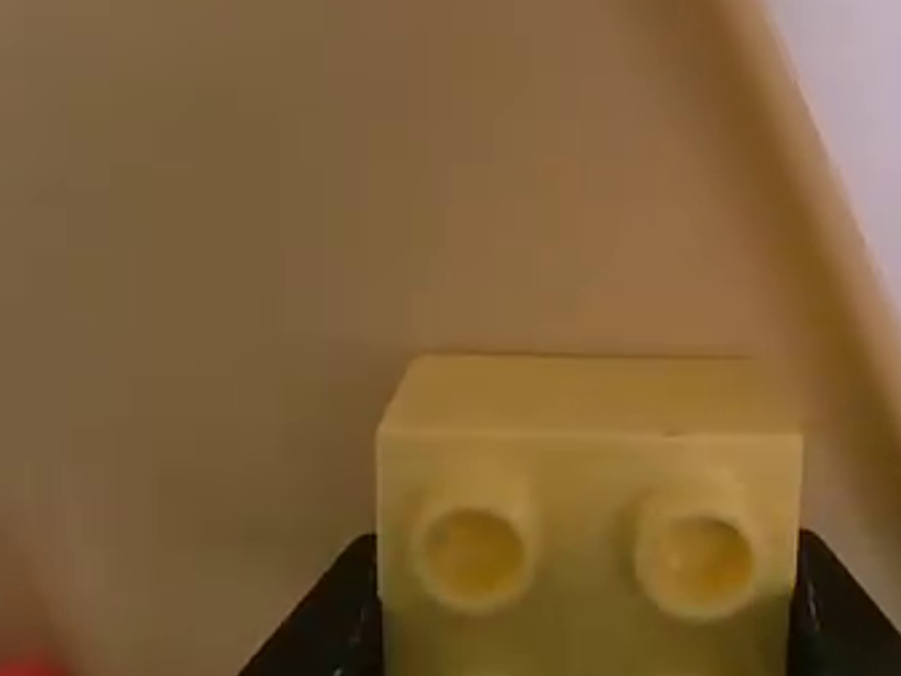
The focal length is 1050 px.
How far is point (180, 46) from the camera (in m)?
0.091
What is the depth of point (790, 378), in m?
0.093
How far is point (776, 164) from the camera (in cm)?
9.0
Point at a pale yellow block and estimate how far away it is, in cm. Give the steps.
Position in the image: (586, 514)
Endpoints: (383, 601), (787, 601)
Span in pixels = 787 - 383 = 404 px
Real span ≈ 3.0 cm
Depth = focal length · real span / span in pixels = 1050 · 3.0 / 404 = 7.8 cm
